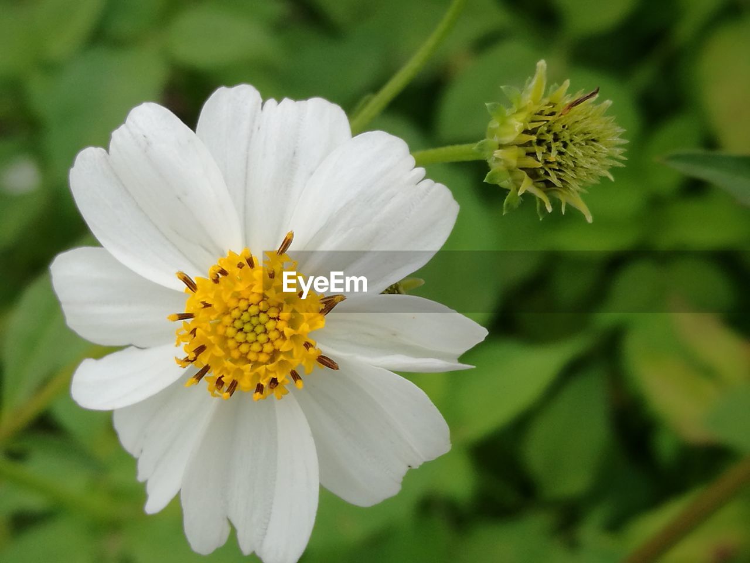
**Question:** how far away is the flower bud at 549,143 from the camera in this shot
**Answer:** Roughly 3 in from the viewpoint.

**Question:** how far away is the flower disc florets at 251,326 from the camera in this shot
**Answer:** Roughly 3 in from the viewpoint.

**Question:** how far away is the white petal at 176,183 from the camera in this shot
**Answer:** Roughly 3 in from the viewpoint.

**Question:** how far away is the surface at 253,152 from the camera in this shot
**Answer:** Roughly 3 in from the viewpoint.

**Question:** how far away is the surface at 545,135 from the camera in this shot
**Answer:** Roughly 3 in from the viewpoint.

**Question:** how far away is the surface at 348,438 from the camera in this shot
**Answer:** Roughly 3 in from the viewpoint.

